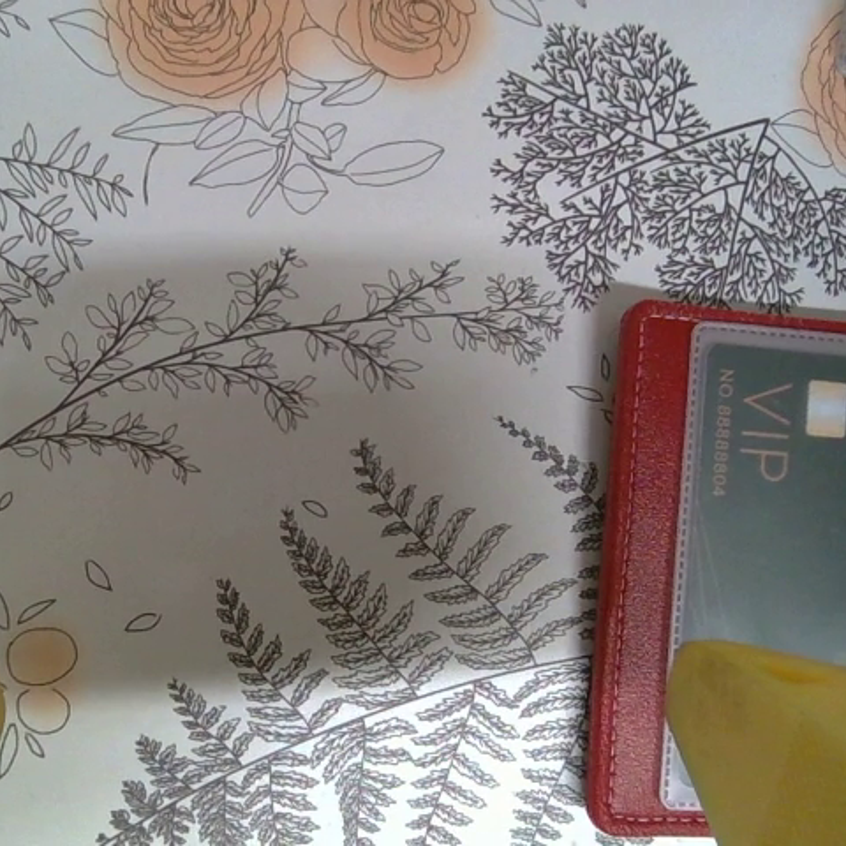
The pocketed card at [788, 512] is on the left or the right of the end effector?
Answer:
right
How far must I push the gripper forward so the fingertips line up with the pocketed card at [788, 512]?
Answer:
1.7 inches
